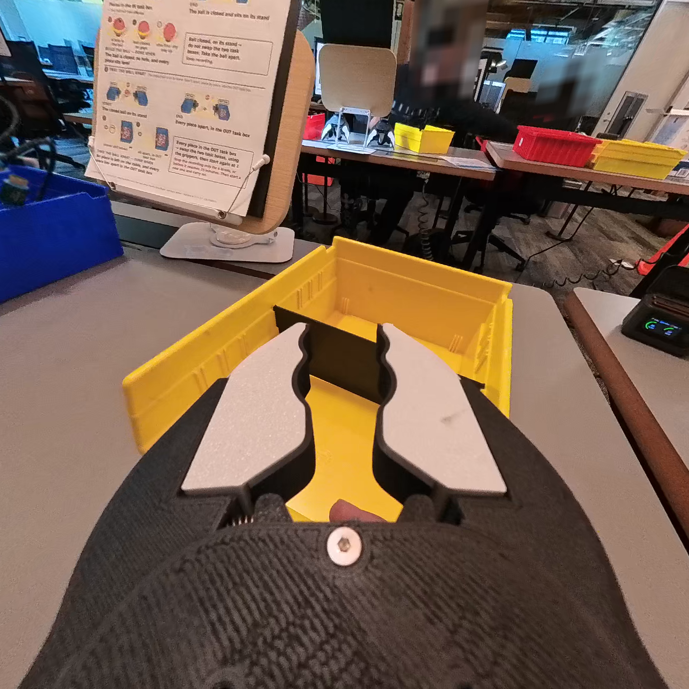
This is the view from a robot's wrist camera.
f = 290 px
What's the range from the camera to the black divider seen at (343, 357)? ~28 cm
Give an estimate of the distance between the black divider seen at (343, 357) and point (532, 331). ~31 cm
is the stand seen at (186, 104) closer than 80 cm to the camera yes
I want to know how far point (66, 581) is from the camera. ~18 cm
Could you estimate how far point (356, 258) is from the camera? ~36 cm
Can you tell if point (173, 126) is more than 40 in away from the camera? no
